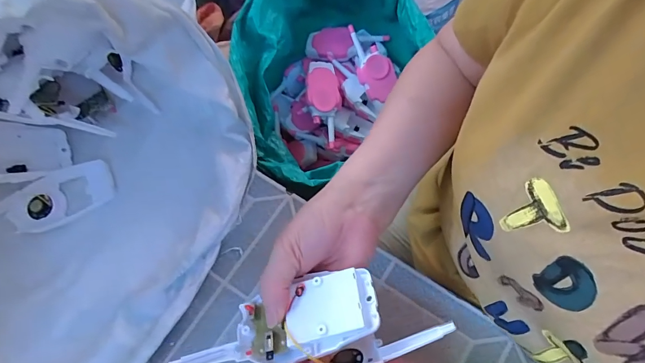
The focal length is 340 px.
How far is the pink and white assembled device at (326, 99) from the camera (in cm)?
65.4
